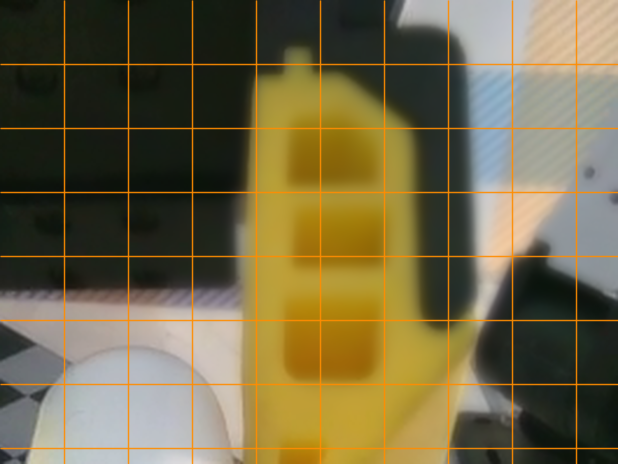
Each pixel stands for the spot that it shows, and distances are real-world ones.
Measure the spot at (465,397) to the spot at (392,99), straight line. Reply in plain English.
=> About 51.5cm.
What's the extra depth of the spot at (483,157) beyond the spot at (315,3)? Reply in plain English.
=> Roughly 62.5cm.
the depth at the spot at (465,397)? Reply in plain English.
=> About 60.8cm from the camera.
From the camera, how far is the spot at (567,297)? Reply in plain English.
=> The spot at (567,297) sits about 42.4cm away.
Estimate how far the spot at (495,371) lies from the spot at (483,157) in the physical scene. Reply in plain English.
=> Roughly 33.7cm.
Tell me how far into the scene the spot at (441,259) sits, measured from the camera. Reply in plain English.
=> Its depth is about 10.6cm.
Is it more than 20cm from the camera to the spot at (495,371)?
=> Yes
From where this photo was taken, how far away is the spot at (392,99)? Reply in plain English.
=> About 11.5cm.
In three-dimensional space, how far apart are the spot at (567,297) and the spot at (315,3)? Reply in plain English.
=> Roughly 32.6cm in a straight line.
